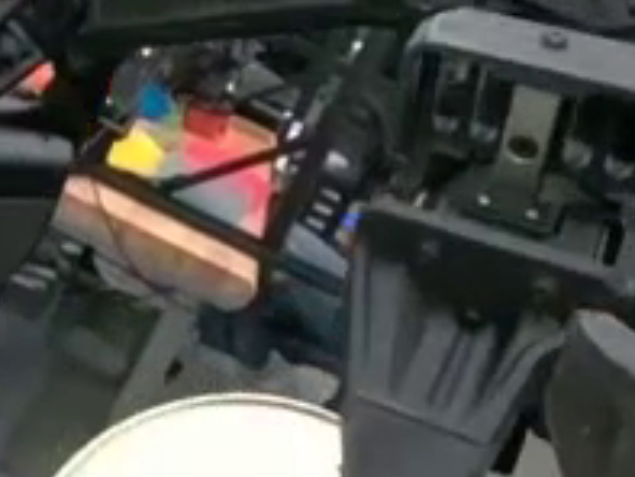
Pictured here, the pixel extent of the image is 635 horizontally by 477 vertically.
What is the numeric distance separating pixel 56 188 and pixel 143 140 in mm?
1559

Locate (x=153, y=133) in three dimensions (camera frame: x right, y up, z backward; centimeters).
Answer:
(-33.5, 21.1, -207.6)

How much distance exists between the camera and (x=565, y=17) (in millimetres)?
331

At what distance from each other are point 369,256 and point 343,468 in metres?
0.052

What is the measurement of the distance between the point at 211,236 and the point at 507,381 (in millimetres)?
1596

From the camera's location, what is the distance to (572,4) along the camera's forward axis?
33.1 cm

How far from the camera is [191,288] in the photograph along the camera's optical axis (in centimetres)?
175.8

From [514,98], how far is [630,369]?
15.4 centimetres

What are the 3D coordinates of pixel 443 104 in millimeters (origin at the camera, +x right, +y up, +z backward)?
(28, 31, -247)

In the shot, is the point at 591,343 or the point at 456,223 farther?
the point at 456,223

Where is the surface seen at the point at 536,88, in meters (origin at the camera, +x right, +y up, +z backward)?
(0.047, 0.033, -0.239)

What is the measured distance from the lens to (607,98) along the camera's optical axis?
0.798 ft

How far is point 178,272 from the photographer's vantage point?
1.747 meters

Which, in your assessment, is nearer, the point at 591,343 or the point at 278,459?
the point at 591,343

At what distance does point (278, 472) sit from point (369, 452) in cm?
1.9

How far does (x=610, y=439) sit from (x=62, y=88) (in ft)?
1.279

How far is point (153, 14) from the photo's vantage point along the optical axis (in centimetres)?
40.7

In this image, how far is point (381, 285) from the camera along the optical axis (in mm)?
247

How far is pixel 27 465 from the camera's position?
2.059m

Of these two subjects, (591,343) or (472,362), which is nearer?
(591,343)

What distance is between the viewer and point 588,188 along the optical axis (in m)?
0.248
